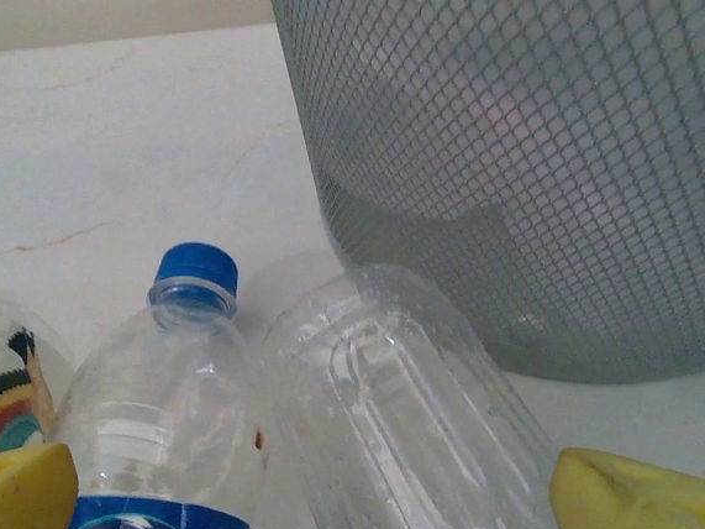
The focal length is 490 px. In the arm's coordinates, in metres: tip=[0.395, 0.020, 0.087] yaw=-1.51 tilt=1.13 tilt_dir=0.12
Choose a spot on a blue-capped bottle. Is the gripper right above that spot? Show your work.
Blue-capped bottle: at (163, 420)
Going straight down, the gripper lands at: (327, 504)
Error right in the picture ≈ -0.043 m
Error up in the picture ≈ 0.022 m
Picture right, in the arm's axes = (cos(yaw), sin(yaw)) = (cos(-1.51), sin(-1.51)) = (0.061, -0.998)
Picture up, in the arm's axes = (-sin(yaw), cos(yaw)) = (0.998, 0.061)
Move = error right · picture right + error up · picture up = -0.043 · (0.061, -0.998) + 0.022 · (0.998, 0.061) = (0.019, 0.044) m
Target = tip + move = (0.395, 0.020) + (0.019, 0.044) = (0.414, 0.064) m
Length of the move = √(0.019² + 0.044²) = 0.048 m
Lined up (within 0.02 m)? 0.048 ≥ 0.02, so no
